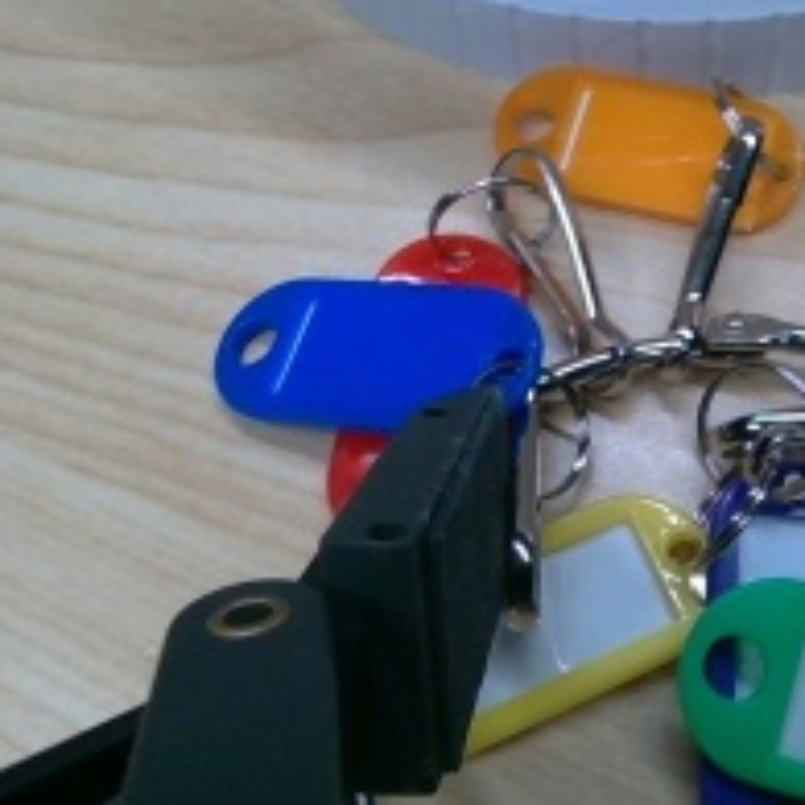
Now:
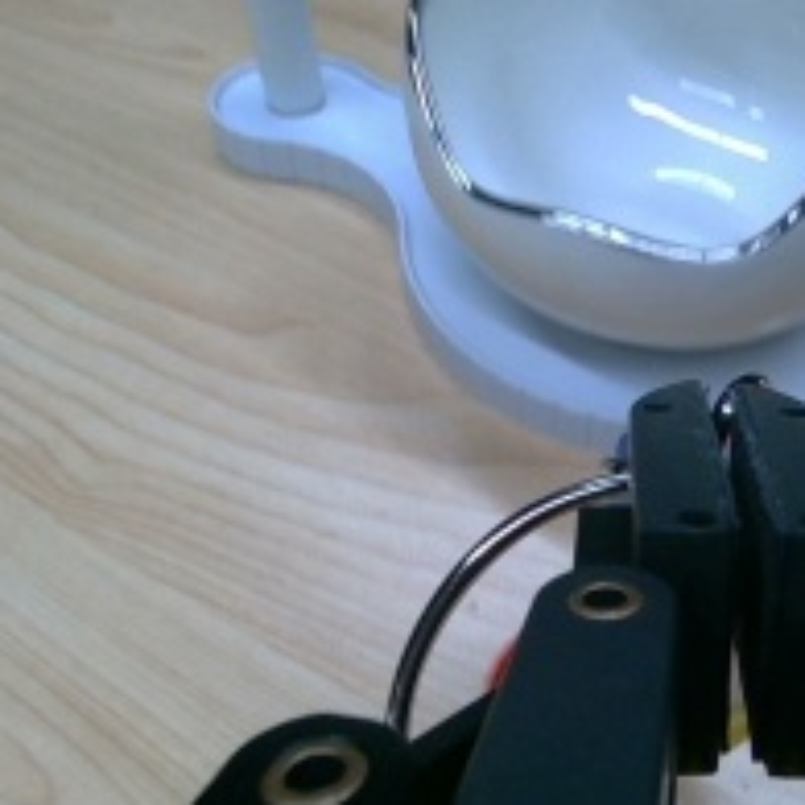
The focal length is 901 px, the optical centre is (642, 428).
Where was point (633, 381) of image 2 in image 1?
out of view
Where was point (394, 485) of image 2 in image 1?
[263, 185]
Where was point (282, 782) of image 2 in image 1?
on the gripper
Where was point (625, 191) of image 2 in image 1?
out of view
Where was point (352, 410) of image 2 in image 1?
[186, 80]
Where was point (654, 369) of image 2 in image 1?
out of view
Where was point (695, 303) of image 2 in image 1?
out of view
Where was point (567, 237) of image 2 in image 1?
out of view
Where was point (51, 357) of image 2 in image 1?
out of view
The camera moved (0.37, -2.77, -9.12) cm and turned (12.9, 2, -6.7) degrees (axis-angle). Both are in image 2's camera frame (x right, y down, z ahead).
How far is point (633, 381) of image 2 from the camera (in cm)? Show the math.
Same point in image 1: out of view, so can't triangulate
Depth ≈ 24.5 cm
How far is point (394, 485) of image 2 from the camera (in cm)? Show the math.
Same point in image 1: (263, 185)
Lens distortion: small
Without the rotation = (263, 185) rotated by (-12.9, -2, 6.7) degrees = (260, 348)
Parallax in y = 348 - 485 = -137 px
Pixels from centre = 348 - 428 = -80 px
Depth = (focal length * move down - pixels from centre * move ahead) / parallax = (901 * (-2.77) - (-80) * (-9.12)) / (-137) = (-2495.77 - 729.6) / (-137) = -3225.37 / (-137) = 23.5 cm
